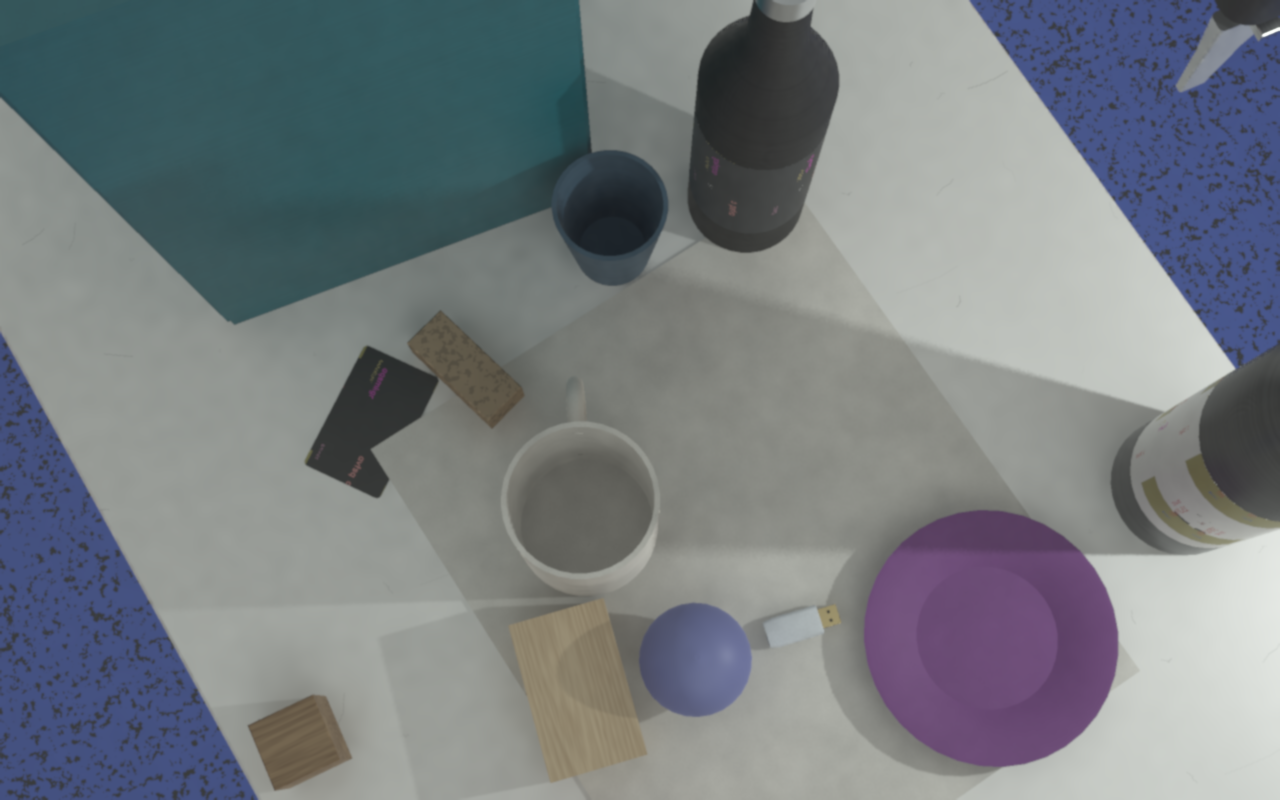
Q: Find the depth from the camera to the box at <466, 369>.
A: About 947 millimeters
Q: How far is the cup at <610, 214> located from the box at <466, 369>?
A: About 141 millimeters
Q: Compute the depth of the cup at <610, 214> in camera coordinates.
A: About 990 millimeters
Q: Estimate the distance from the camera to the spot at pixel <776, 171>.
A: About 848 millimeters
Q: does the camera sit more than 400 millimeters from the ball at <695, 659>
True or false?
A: True
